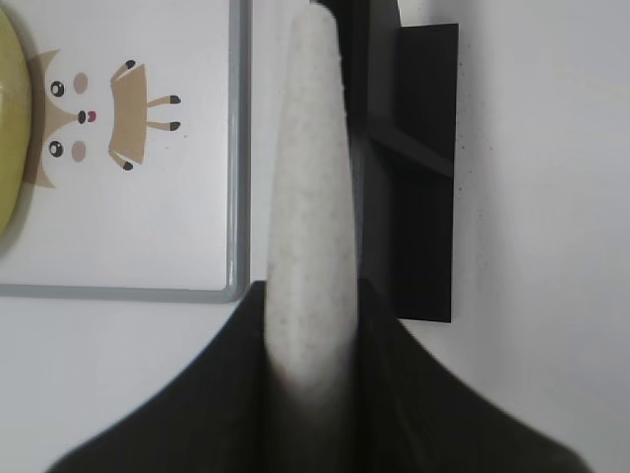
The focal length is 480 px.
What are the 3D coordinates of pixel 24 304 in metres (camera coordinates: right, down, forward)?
(-0.191, 0.056, 0.319)

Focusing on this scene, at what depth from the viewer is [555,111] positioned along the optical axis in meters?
0.246

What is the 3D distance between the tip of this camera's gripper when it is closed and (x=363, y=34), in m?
0.082

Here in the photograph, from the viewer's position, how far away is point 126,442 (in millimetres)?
60

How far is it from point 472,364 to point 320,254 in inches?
7.47

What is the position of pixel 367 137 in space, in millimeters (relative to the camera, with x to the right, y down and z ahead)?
(15, -24, 145)

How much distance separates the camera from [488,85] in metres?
0.254

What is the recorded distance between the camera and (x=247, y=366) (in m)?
0.080

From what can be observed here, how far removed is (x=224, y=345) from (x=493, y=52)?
22.7cm

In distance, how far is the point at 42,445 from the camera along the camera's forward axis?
0.313m

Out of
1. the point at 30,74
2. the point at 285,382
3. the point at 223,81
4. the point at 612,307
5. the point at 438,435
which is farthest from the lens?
the point at 30,74

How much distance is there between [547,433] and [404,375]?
0.210 metres

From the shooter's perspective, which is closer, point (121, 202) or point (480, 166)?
point (480, 166)

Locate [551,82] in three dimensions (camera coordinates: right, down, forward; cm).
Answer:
(11.9, -6.9, 24.7)

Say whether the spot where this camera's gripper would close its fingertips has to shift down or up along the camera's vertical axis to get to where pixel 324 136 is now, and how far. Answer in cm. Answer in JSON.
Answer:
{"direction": "up", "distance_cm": 4.2}

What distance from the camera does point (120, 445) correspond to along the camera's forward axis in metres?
0.059

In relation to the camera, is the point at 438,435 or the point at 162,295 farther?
the point at 162,295

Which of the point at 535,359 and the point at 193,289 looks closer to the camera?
the point at 535,359

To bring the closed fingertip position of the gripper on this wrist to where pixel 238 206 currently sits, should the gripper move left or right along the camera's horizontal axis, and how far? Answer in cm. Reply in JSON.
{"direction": "left", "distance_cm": 4.4}

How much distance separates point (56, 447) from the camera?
0.311m

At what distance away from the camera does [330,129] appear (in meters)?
0.099

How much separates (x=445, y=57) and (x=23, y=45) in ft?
0.879

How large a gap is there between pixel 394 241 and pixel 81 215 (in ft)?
0.647

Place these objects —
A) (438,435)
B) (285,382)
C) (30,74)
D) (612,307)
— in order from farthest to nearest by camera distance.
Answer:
(30,74), (612,307), (285,382), (438,435)

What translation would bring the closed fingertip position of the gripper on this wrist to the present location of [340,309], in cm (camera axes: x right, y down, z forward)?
(0.6, -0.8, -2.8)

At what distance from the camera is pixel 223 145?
0.281m

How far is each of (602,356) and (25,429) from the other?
34.7cm
